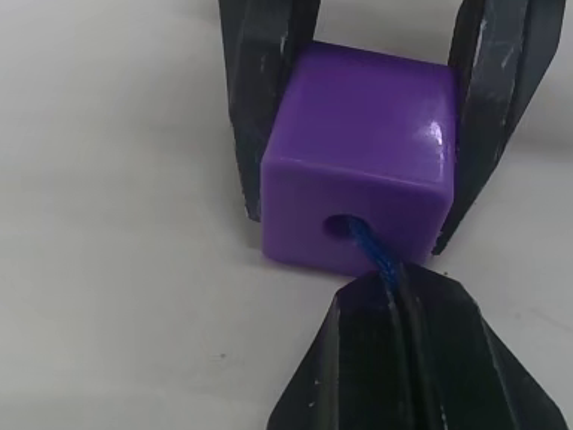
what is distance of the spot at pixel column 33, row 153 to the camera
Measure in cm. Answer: about 12.9cm
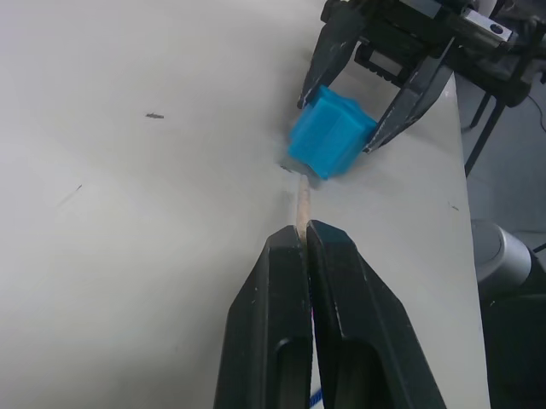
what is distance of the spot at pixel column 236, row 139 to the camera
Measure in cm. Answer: about 15.8cm
